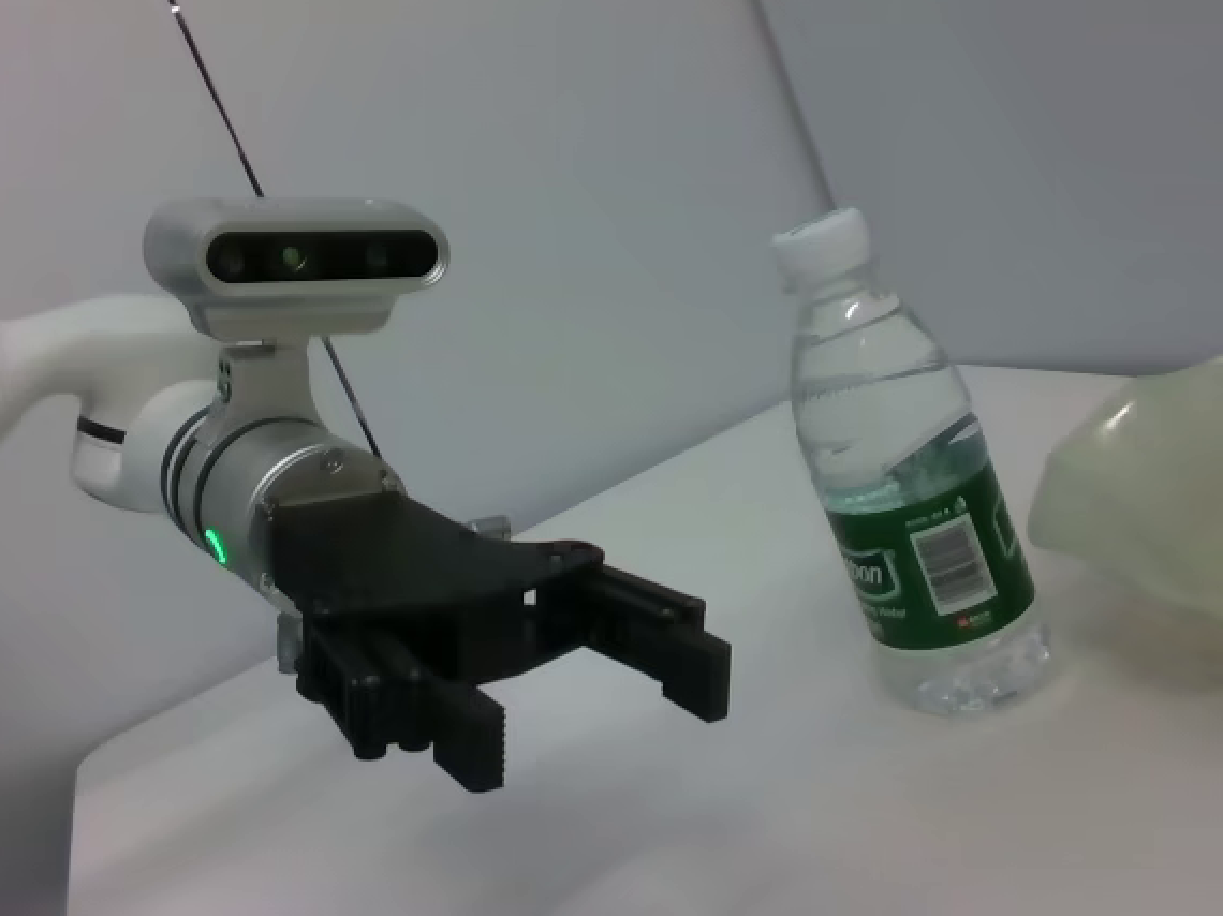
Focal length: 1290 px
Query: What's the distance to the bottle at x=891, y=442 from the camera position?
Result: ~431 mm
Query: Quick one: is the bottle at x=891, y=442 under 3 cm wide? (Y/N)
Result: N
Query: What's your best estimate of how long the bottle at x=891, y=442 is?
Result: ~177 mm
